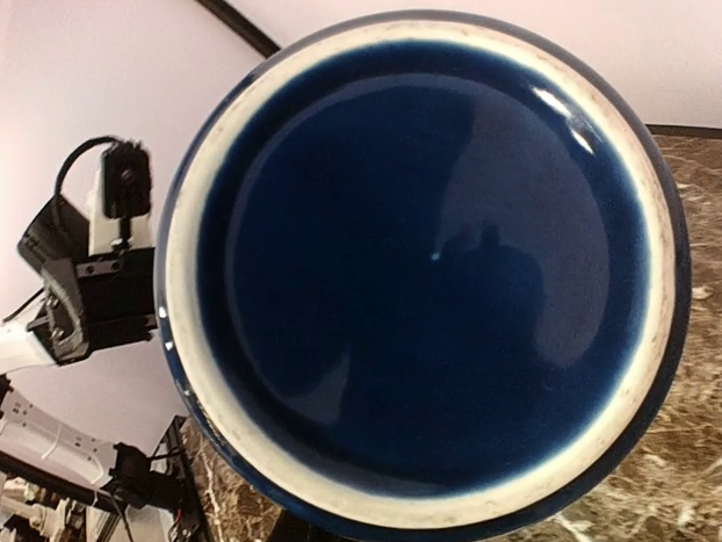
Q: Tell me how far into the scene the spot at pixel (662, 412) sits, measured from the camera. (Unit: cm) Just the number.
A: 21.4
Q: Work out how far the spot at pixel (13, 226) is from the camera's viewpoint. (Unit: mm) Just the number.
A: 508
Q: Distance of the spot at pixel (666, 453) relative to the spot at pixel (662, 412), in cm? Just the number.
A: 3.0
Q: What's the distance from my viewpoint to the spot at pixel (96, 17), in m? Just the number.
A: 0.504
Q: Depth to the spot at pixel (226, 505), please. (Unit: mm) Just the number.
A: 478
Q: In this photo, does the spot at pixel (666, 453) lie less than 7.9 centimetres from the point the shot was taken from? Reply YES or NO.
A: NO
